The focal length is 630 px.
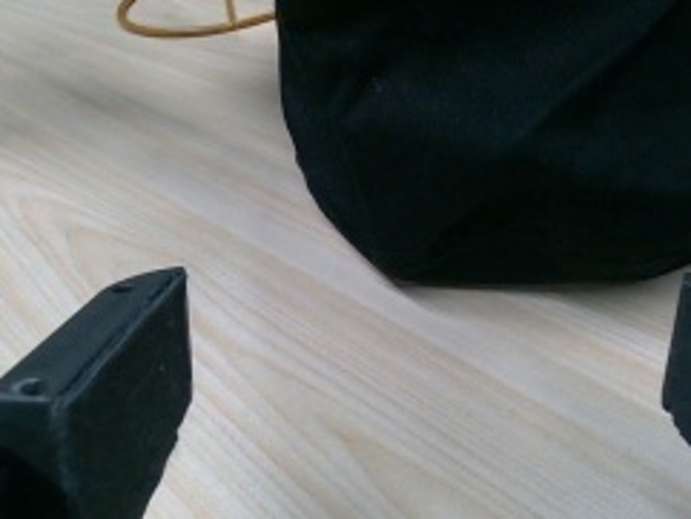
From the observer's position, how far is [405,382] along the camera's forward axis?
0.575 ft

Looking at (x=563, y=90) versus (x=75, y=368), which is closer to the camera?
(x=75, y=368)

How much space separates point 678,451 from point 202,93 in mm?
283

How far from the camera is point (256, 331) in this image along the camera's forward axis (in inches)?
7.85

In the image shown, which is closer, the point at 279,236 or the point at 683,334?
the point at 683,334

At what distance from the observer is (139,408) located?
0.236 ft

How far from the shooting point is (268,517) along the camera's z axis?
0.15m

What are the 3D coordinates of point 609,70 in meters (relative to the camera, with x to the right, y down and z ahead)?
(0.063, -0.045, 0.145)

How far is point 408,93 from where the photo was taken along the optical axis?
16.0 cm

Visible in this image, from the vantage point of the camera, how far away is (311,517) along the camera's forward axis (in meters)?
0.15

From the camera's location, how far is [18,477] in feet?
0.20

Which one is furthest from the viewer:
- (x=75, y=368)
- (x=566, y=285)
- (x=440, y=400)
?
(x=566, y=285)

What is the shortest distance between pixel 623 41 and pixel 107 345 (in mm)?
132

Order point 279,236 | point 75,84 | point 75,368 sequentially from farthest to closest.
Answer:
point 75,84, point 279,236, point 75,368

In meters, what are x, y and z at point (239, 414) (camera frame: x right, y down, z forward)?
(-0.030, 0.044, 0.177)

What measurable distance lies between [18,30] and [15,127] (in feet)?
0.58

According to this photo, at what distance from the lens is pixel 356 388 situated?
0.18 meters

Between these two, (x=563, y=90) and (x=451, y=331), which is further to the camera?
(x=451, y=331)

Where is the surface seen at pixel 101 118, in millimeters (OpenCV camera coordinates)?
(-129, -75, 334)

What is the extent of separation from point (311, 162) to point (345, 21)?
0.06m

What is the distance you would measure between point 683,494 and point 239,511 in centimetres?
10.5

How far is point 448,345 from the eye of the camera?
18.3 centimetres

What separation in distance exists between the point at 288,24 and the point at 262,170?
0.327ft
